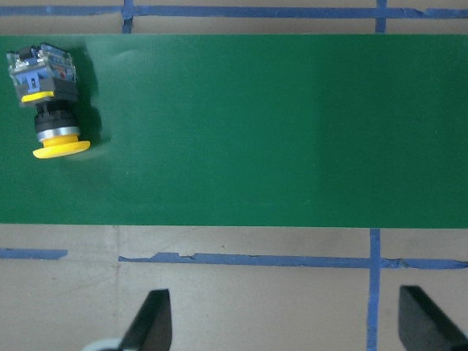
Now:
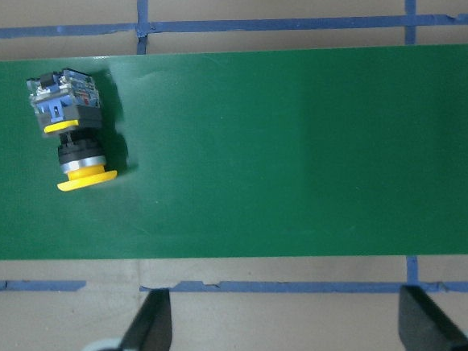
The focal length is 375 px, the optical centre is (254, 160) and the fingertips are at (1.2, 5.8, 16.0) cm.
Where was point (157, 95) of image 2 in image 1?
[131, 72]
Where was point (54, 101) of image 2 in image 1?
[31, 73]
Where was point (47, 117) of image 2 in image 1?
[24, 88]
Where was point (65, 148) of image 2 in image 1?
[41, 117]
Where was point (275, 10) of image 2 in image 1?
out of view
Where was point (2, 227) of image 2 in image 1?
out of view
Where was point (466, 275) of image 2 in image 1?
[425, 253]
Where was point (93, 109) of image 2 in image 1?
[70, 83]
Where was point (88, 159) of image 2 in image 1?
[62, 129]
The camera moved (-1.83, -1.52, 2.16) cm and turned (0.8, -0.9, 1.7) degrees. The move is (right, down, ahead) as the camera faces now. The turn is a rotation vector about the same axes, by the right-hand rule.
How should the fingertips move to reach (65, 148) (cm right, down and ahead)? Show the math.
Match in image 1: (41, 117)
Lens distortion: small
Without the rotation = (41, 117) rotated by (-0.8, 0.9, -1.7) degrees = (48, 129)
Disparity in y = 129 - 148 = -19 px
Pixels from centre = 129 - 160 = -31 px
Depth = (focal length * move down - pixels from centre * move ahead) / disparity = (375 * (-1.52) - (-31) * 2.16) / (-19) = (-570 - (-66.96)) / (-19) = -503.04 / (-19) = 26.5 cm
Right of the camera = (x - centre x) * depth / focal length = (65 - 254) * 26.5 / 375 = -13.4 cm
Down from the camera = (y - centre y) * depth / focal length = (148 - 160) * 26.5 / 375 = -0.8 cm
From the fingertips = (right, down, depth) - fingertips = (-13.4, -0.8, 26.5) - (1.2, 5.8, 16.0) = (-14.6, -6.6, 10.5) cm
Would closing now pinch that exact spot? no
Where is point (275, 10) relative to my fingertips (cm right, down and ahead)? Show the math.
Match in image 1: out of view, so can't triangulate
Depth by eye: about 34.1 cm
Right of the camera = (x - centre x) * depth / focal length = (275 - 254) * 34.1 / 375 = 1.9 cm
Down from the camera = (y - centre y) * depth / focal length = (10 - 160) * 34.1 / 375 = -13.6 cm
From the fingertips = (right, down, depth) - fingertips = (1.9, -13.6, 34.1) - (1.2, 5.8, 16.0) = (0.7, -19.4, 18.1) cm
Would closing now pinch that exact spot? no
